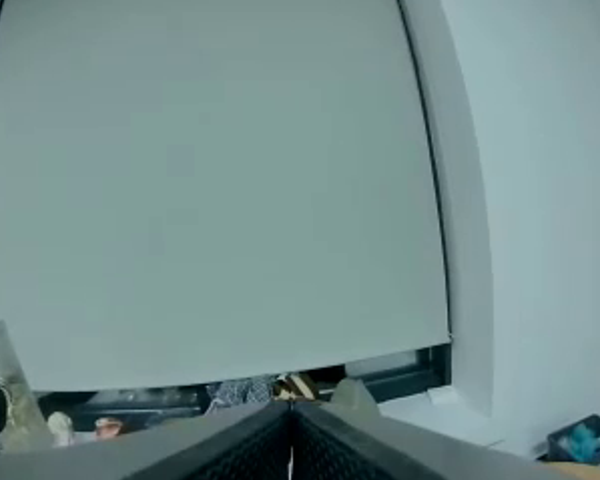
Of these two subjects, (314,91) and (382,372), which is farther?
(382,372)

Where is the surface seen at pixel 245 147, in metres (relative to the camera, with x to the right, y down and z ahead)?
(-0.174, -0.299, 0.950)

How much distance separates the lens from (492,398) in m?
0.827

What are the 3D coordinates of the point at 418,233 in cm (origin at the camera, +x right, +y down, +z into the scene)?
(41.2, -2.1, 102.0)

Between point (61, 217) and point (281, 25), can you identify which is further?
point (281, 25)

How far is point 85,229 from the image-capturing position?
88.6 centimetres

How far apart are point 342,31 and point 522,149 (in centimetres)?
75.4

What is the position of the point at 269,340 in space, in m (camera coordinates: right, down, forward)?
(-0.097, 0.326, 0.954)

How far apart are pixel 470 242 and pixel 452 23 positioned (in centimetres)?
72.9

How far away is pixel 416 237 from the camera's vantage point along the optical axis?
1018 mm

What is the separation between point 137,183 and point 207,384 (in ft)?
2.332

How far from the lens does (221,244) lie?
93.8 cm

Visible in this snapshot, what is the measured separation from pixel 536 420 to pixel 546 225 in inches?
27.51

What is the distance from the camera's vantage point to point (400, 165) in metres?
1.014

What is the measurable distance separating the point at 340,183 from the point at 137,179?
665 mm

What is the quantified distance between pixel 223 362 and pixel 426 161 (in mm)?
982

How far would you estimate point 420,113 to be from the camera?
102.8cm

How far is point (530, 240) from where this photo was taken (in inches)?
32.94

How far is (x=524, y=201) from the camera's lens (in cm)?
83.6

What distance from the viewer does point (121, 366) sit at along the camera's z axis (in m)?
0.896

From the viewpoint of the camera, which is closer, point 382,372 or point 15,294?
point 15,294
